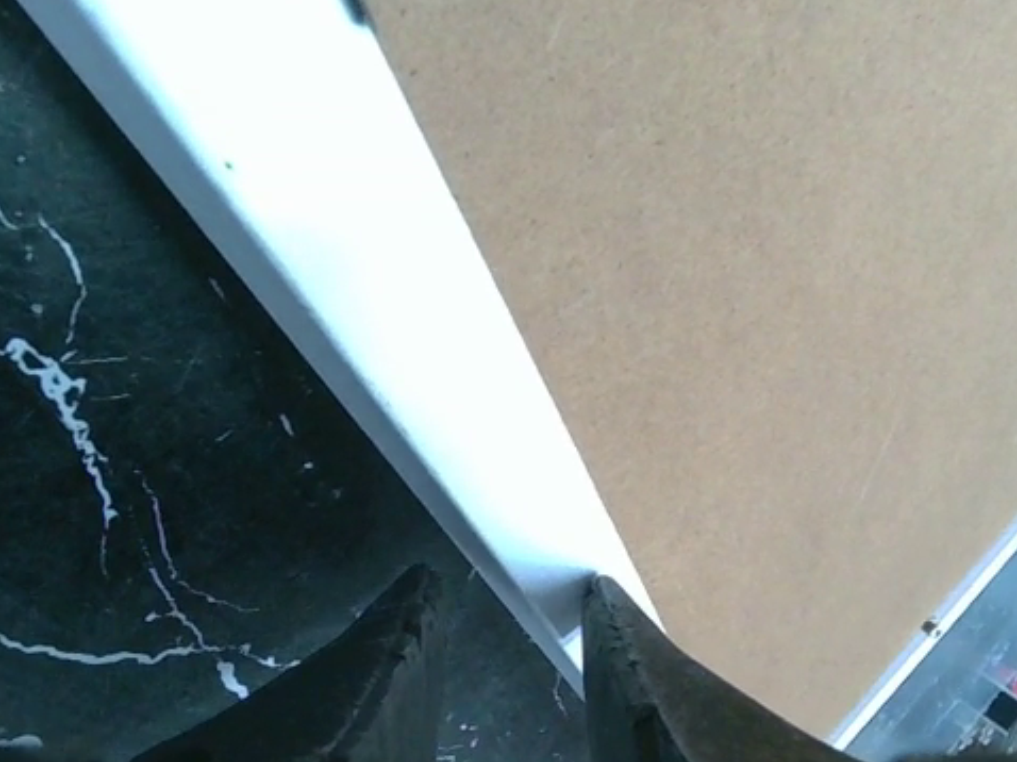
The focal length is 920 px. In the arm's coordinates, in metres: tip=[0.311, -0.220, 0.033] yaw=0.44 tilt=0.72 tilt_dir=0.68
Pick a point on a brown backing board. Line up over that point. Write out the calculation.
Brown backing board: at (862, 186)
Going straight down, the gripper lands at: (509, 582)
Gap right in the picture ~ 0.066 m
Gap up in the picture ~ 0.052 m
Picture right, in the arm's axes = (cos(yaw), sin(yaw)) = (cos(0.44), sin(0.44)) = (0.905, 0.426)
Picture up, in the arm's axes = (-sin(yaw), cos(yaw)) = (-0.426, 0.905)
Move = gap right * picture right + gap up * picture up = 0.066 * (0.905, 0.426) + 0.052 * (-0.426, 0.905) = (0.038, 0.075) m
New position = tip + move = (0.311, -0.220) + (0.038, 0.075) = (0.349, -0.145) m
Distance to move = sqrt(0.038**2 + 0.075**2) = 0.084 m
Lined up already (within 0.02 m)? 0.084 >= 0.02, so no
